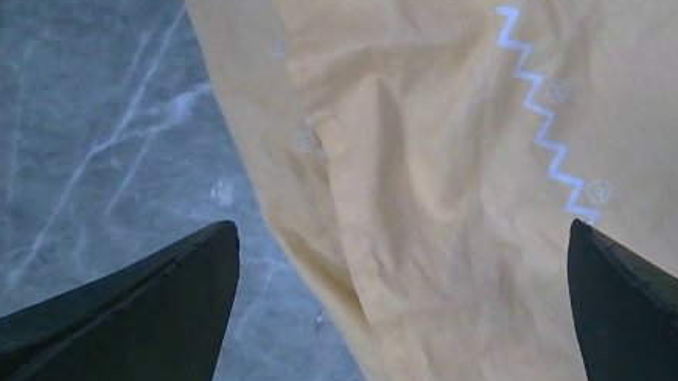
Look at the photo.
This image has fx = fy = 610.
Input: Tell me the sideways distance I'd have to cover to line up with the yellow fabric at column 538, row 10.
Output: right by 0.057 m
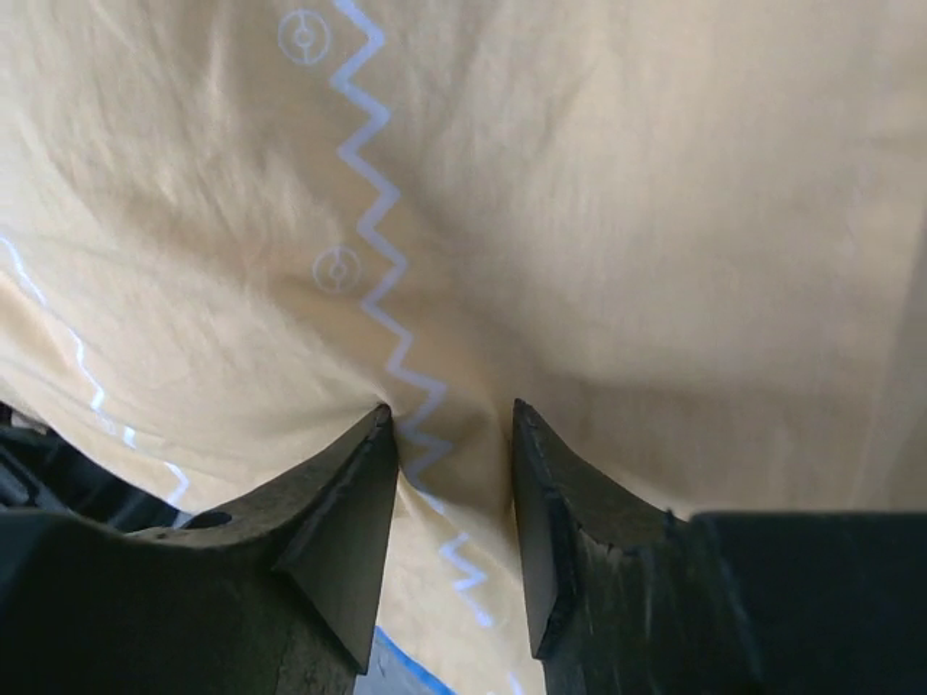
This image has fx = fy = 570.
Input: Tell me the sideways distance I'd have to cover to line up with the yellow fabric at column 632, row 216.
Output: right by 0.038 m
